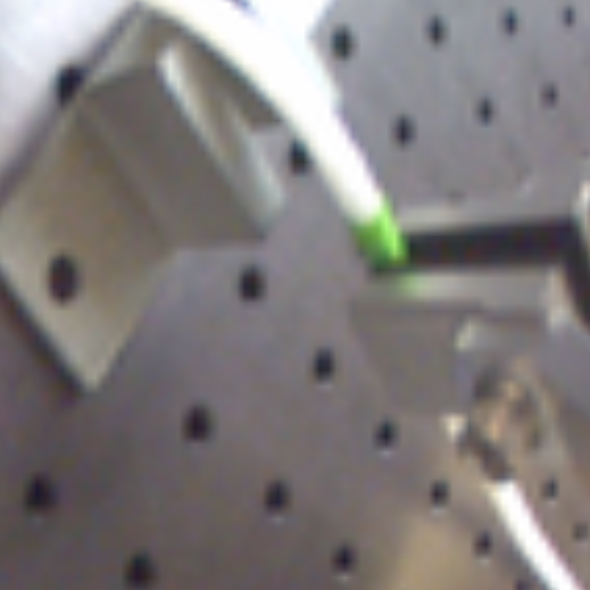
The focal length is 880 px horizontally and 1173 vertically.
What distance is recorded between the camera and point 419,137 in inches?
8.52

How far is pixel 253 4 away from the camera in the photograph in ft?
0.475

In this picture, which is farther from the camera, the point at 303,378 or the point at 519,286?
the point at 303,378

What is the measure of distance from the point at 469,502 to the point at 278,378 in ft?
0.246

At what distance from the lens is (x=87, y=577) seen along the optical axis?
15.6 centimetres

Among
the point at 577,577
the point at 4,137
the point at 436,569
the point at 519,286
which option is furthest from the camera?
the point at 577,577

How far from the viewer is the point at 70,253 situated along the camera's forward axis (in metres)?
0.149

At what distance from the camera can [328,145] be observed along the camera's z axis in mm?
133

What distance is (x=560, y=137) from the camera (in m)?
0.262

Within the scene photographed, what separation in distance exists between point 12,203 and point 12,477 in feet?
0.118

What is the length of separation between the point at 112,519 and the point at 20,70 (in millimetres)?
64

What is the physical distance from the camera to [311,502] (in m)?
0.194

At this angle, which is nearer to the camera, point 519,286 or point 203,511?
point 519,286

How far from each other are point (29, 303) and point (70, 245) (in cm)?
1.1

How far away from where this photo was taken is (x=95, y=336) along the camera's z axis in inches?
5.99

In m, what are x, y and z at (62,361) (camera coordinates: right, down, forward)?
(-0.041, 0.009, 0.150)

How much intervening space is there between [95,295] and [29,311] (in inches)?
0.50

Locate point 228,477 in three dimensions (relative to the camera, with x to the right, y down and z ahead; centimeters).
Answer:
(-1.4, 2.8, 17.8)

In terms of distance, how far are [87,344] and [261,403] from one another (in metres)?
0.045

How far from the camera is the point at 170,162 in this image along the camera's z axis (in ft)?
0.480

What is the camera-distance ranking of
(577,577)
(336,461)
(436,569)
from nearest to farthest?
(336,461), (436,569), (577,577)

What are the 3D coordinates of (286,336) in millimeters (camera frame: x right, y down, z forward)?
(-2, 7, 188)

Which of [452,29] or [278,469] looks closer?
[278,469]
